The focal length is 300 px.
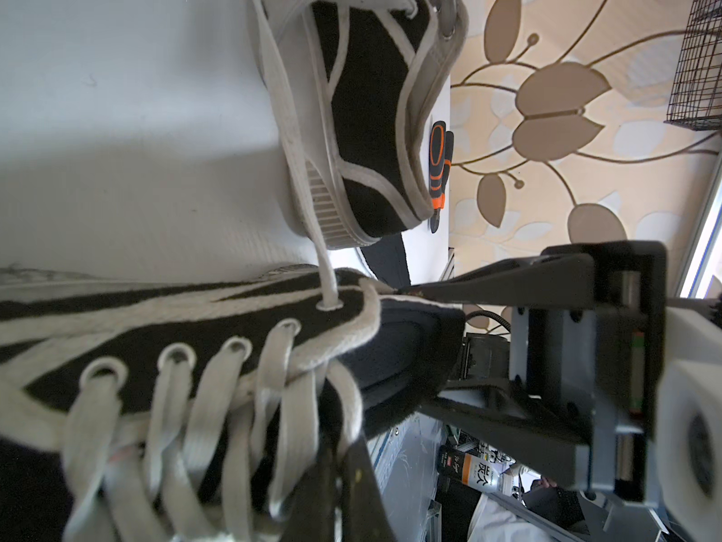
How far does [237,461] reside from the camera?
0.079 m

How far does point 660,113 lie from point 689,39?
9.0 cm

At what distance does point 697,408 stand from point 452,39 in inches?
7.59

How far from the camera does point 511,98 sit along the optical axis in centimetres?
58.3

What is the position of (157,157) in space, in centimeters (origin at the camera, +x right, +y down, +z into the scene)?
(-8.2, -4.2, 11.5)

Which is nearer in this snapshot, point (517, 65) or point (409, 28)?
point (409, 28)

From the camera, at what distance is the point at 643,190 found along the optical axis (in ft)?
1.843

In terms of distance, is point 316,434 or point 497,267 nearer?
point 316,434

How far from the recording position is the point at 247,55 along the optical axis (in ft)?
0.497

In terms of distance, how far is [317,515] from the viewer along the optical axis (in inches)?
2.42

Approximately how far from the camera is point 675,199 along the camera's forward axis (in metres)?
0.548

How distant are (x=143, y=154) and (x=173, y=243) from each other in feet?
0.113

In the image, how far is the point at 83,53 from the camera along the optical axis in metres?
0.090

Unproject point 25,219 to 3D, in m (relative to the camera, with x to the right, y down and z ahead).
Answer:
(-0.101, -0.015, 0.083)

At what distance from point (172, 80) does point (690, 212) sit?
0.759m

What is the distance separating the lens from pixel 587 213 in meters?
0.609

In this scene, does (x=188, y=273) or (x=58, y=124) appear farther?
(x=188, y=273)

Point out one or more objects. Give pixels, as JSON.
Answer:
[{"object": "laces", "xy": [211, 402]}, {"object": "black insole", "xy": [413, 346]}]
